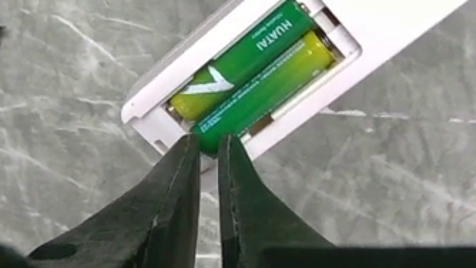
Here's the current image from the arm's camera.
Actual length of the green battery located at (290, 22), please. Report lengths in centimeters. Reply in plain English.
I'd put the green battery located at (290, 22) at 4.0 cm.
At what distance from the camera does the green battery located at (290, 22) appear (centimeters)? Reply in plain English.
The camera is 13.4 cm from the green battery located at (290, 22).
